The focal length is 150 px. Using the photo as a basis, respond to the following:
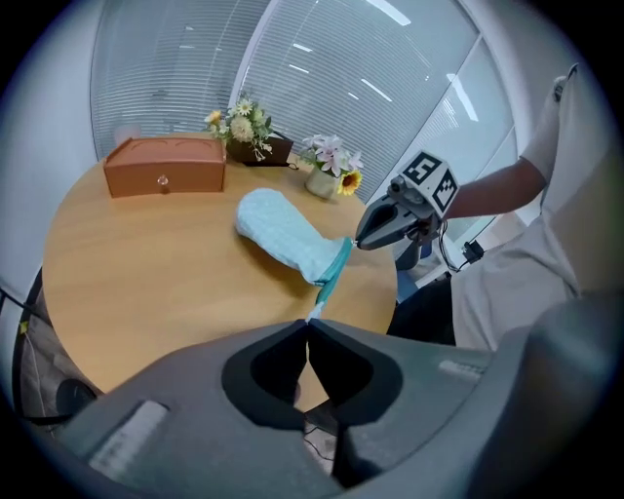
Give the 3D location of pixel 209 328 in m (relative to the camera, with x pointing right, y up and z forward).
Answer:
(-0.118, -0.095, 0.138)

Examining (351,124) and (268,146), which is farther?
(351,124)

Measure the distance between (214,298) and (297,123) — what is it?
3.026 feet

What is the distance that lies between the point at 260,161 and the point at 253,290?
1.524 ft

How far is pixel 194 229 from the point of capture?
207 mm

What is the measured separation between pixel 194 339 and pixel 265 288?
0.367ft

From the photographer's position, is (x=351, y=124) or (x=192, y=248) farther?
(x=351, y=124)

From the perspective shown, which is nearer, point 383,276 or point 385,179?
point 383,276

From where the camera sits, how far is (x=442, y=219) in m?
0.19

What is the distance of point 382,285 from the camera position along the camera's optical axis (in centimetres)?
33.0

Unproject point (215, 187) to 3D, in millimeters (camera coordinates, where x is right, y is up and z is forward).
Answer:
(-205, 130, 275)

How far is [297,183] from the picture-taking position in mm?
485

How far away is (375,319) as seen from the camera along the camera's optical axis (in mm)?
254

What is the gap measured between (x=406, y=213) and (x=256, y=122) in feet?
1.34

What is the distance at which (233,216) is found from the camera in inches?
10.33

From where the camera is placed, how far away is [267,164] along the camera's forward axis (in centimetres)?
49.3

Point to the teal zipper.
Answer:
(333,271)

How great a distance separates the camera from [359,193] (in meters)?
1.13
